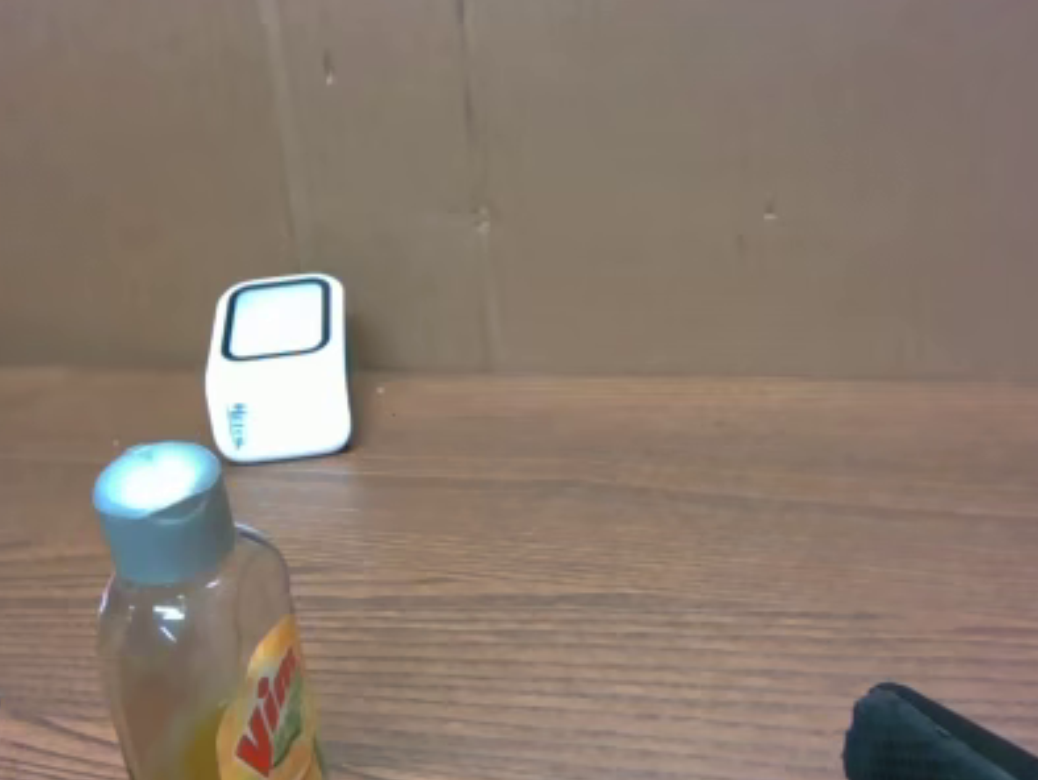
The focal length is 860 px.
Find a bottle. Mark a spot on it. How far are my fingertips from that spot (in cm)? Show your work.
Where the fingertips would meet: at (438, 723), depth ≈ 9.5 cm
Bottle: at (198, 646), depth ≈ 21.2 cm
Forward = object depth − fingertip depth = 21.2 − 9.5 = 11.7 cm
Right of the fingertips ≈ -6.0 cm
Down from the fingertips ≈ 2.4 cm
Distance = √(forward² + right² + down²) = √(11.7² + (-6.0)² + 2.4²) = 13.4 cm
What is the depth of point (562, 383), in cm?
62.4
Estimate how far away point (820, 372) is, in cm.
58.8
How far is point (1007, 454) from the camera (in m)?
0.477
